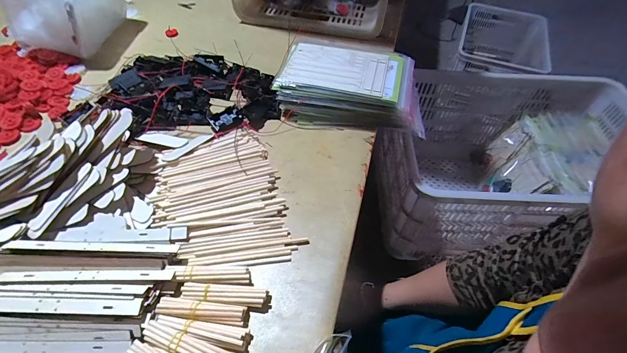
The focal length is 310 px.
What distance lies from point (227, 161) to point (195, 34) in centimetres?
45.0

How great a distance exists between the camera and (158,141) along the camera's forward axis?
529 millimetres

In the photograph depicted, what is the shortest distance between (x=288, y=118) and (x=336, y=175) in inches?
5.89

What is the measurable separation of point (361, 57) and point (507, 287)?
0.445 m

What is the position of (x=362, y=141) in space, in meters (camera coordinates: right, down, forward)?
(0.086, -0.061, 0.551)

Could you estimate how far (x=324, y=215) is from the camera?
1.516 feet

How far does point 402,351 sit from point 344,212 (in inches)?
10.52

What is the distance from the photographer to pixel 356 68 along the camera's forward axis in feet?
1.870

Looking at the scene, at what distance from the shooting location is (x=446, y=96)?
0.888 metres

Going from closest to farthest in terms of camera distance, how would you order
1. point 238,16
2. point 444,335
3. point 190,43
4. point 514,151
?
point 444,335 → point 190,43 → point 238,16 → point 514,151

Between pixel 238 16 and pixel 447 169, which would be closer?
pixel 238 16

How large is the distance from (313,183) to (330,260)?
131 millimetres

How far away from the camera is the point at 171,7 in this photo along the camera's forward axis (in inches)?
33.34

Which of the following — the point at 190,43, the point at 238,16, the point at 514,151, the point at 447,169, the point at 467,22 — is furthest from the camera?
the point at 467,22

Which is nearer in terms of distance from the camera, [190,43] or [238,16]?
[190,43]

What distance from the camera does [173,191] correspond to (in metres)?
0.450

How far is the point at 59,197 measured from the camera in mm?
418

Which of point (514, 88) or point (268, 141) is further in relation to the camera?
point (514, 88)

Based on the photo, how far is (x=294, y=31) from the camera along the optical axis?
75.4 centimetres

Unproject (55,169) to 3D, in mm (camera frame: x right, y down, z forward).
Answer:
(-334, -9, 409)

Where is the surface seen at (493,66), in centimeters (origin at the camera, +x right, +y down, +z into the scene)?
(90.8, -55.4, 158.5)

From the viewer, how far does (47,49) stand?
65.4 cm

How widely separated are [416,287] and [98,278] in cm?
46.5
